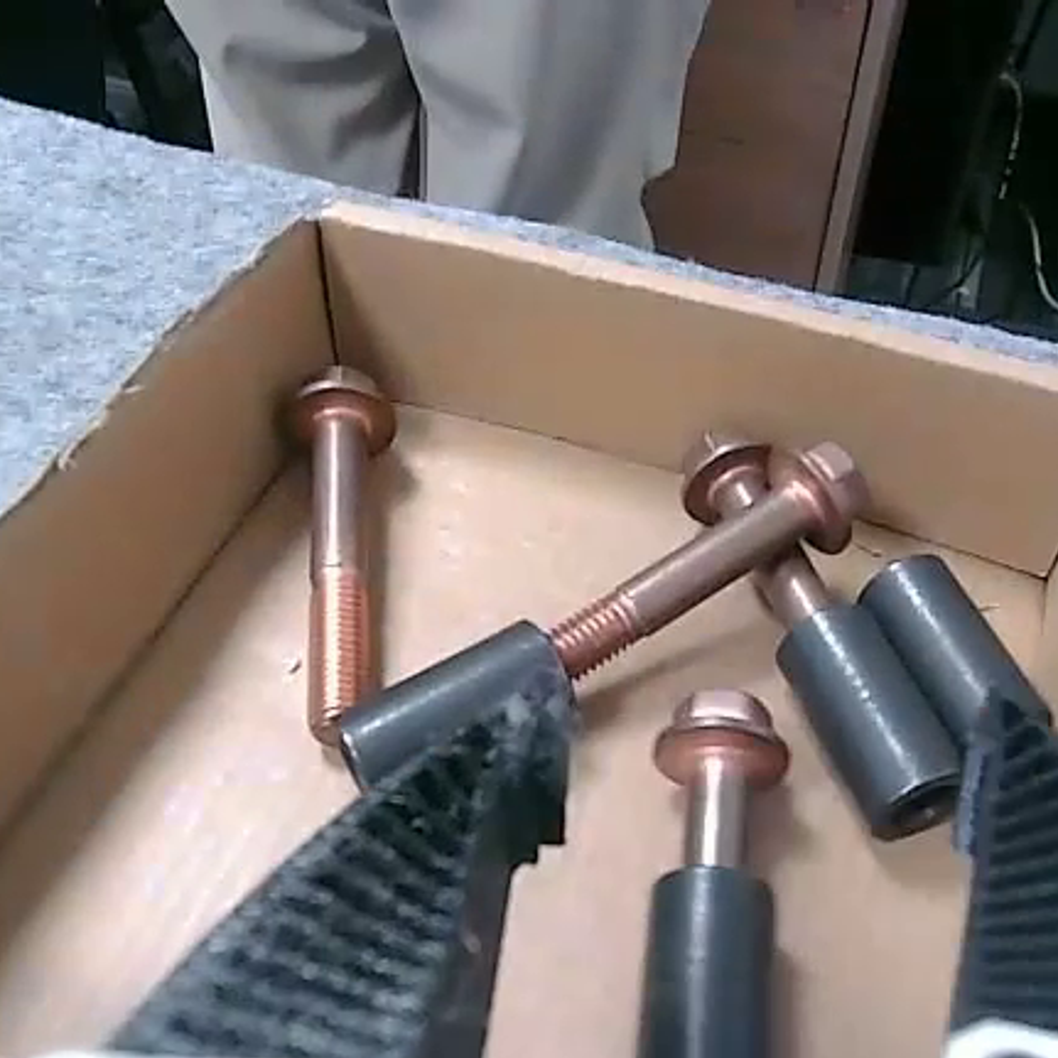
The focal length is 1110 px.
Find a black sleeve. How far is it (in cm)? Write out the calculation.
Location: (708, 958)
Edge pixels: (642, 1008), (770, 1019)
Size in pixels = √((770 − 642)² + (1019 − 1008)²) = 128 px
Real size ≈ 1.7 cm
Distance from the camera = focal length × real size ÷ size in pixels = 1110 × 1.7 ÷ 128 = 14.7 cm
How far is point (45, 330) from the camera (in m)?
0.247
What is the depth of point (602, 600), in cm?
18.5
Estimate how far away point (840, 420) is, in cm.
20.6
